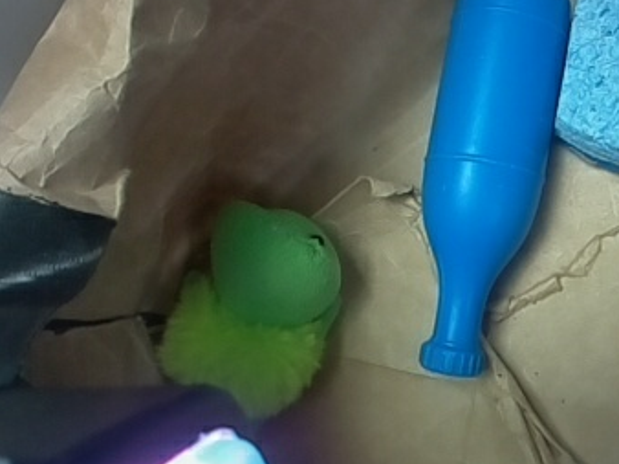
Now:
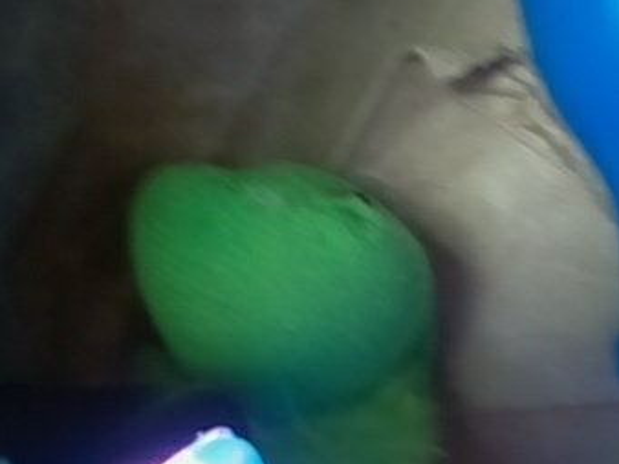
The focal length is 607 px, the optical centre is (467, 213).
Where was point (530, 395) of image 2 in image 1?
[374, 357]
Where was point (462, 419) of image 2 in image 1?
[338, 358]
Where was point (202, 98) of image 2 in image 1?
[264, 156]
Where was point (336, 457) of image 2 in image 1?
[270, 347]
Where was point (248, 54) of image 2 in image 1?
[294, 141]
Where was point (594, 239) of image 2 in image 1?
[429, 291]
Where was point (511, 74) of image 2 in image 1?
[417, 198]
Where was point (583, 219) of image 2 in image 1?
[427, 279]
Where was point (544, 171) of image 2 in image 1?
[417, 250]
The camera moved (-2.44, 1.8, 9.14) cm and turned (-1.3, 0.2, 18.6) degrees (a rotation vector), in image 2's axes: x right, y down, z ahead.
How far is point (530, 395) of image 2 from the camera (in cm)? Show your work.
Match in image 1: (374, 357)
Lens distortion: small
Corrected for the turn = (374, 357) rotated by (1.3, -0.2, -18.6) degrees = (421, 365)
Disparity in x = 421 - 530 = -109 px
Pixels from centre = 421 - 467 = -46 px
Depth = (focal length · move right - pixels from centre · move ahead) / disparity = (607 · (-2.44) - (-46) · 9.14) / (-109) = (-1481.08 - (-420.44)) / (-109) = -1060.64 / (-109) = 9.7 cm
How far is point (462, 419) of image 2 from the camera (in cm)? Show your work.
Match in image 1: (338, 358)
Lens distortion: small
Corrected for the turn = (338, 358) rotated by (1.3, -0.2, -18.6) degrees = (387, 377)
Disparity in x = 387 - 462 = -75 px
Pixels from centre = 387 - 467 = -80 px
Depth = (focal length · move right - pixels from centre · move ahead) / disparity = (607 · (-2.44) - (-80) · 9.14) / (-75) = (-1481.08 - (-731.2)) / (-75) = -749.88 / (-75) = 10.0 cm
